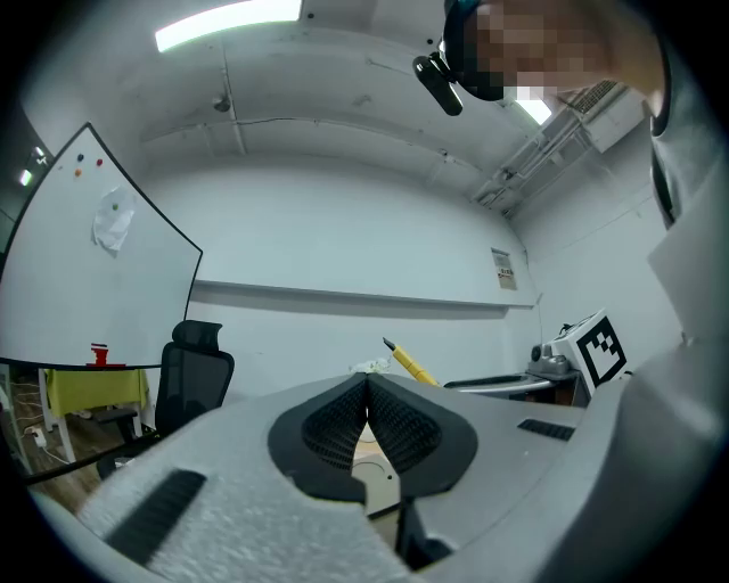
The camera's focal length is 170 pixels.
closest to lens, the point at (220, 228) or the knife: the knife
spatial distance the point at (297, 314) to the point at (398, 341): 2.8 ft
